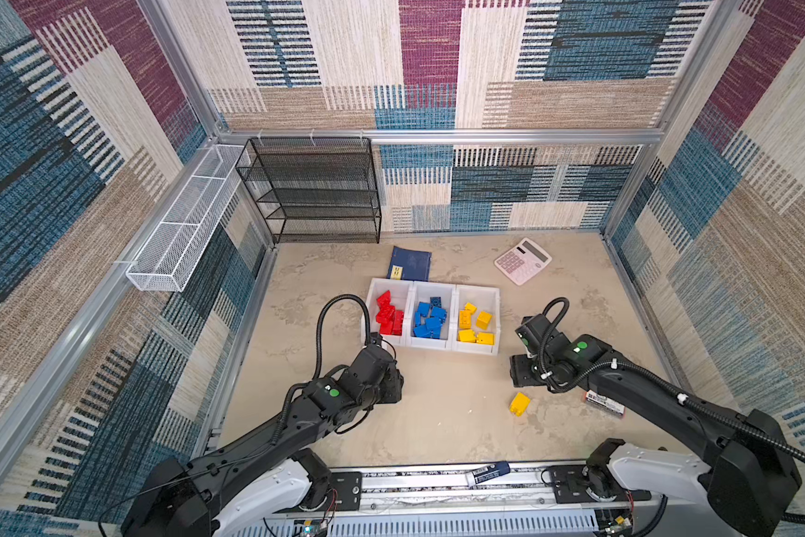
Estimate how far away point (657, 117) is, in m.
0.94
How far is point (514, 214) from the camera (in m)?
1.21
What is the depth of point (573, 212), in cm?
121.1
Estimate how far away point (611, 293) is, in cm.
107.2
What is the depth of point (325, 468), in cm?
67.4
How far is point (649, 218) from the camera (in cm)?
104.2
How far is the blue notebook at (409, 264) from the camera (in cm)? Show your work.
Real size: about 13.0 cm
Opposite edges: (389, 261), (429, 268)
Size in pixels = sqrt((429 - 389)^2 + (268 - 261)^2) = 41 px
Focal length: about 350 px
Depth = focal length * real size / size in pixels = 350 * 13.0 / 41 = 111.0 cm
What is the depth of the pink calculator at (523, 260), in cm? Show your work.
Real size: about 12.5 cm
Opposite edges: (511, 246), (535, 275)
Size in pixels = sqrt((535 - 511)^2 + (275 - 246)^2) = 38 px
Depth = focal length * real size / size in pixels = 350 * 12.5 / 38 = 115.1 cm
